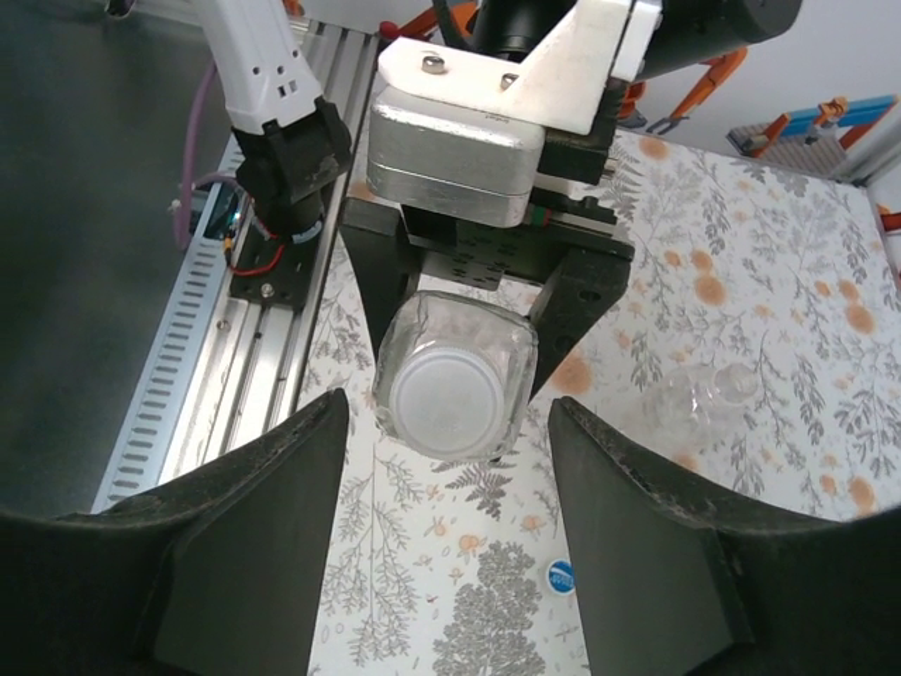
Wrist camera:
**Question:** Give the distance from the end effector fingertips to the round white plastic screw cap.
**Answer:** That's about 4 millimeters.

